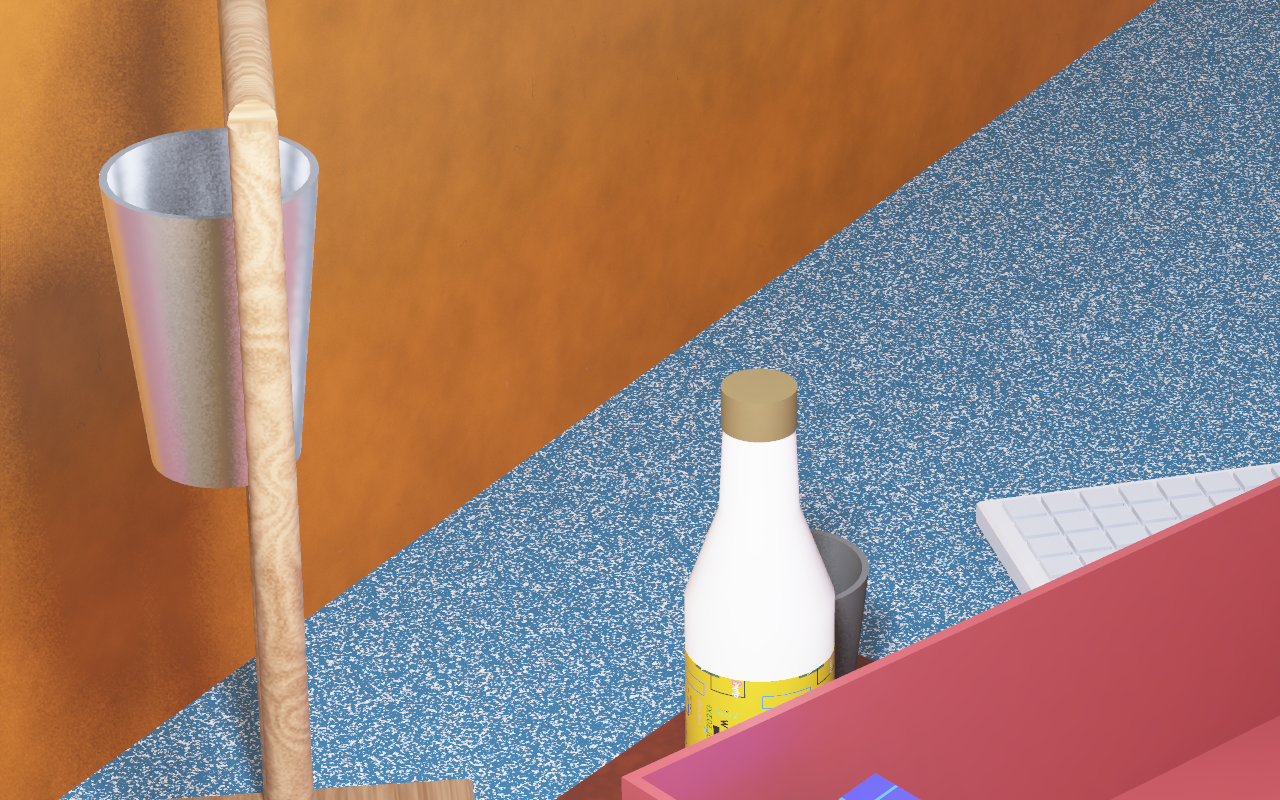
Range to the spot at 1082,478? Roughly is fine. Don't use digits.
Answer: two hundred twenty-four centimetres
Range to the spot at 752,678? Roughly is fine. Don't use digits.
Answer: one hundred eighty-five centimetres
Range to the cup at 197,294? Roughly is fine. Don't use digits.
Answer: one hundred sixty-five centimetres
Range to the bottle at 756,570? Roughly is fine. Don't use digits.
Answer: one hundred eighty-four centimetres
